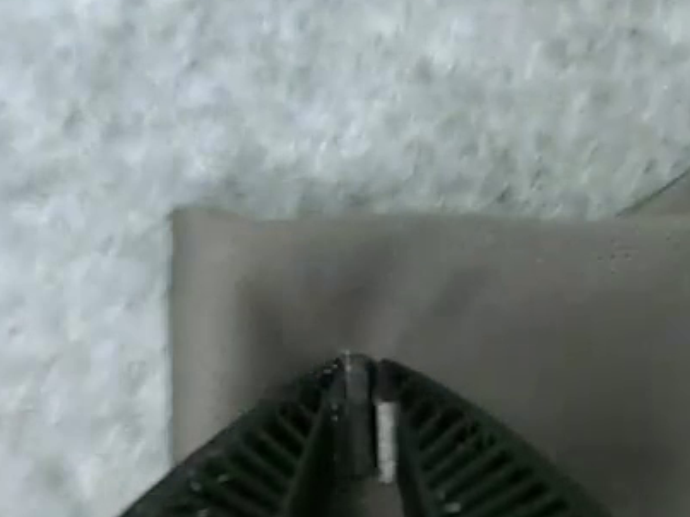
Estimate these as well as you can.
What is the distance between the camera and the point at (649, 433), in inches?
approximately 5.1 in

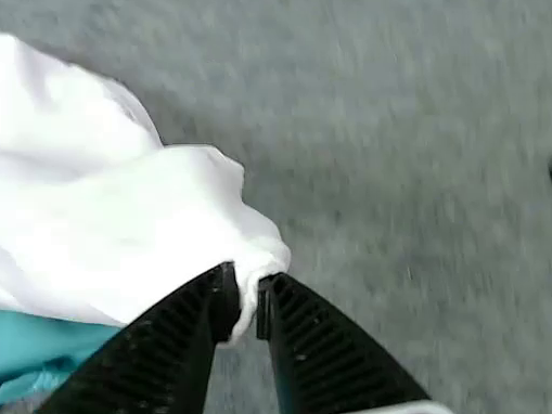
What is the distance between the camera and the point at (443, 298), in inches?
approximately 14.1 in

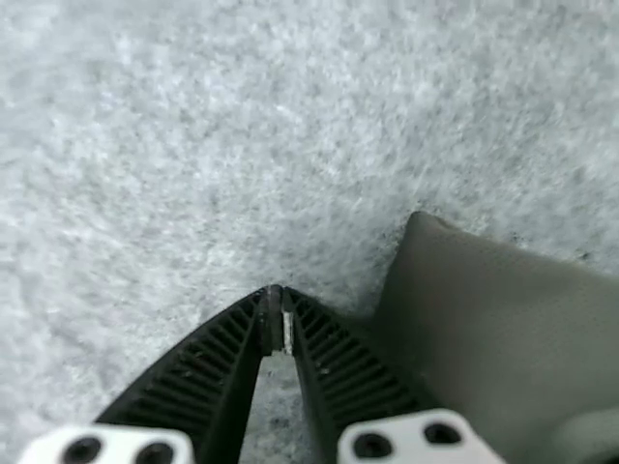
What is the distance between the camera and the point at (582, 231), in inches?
approximately 4.8 in

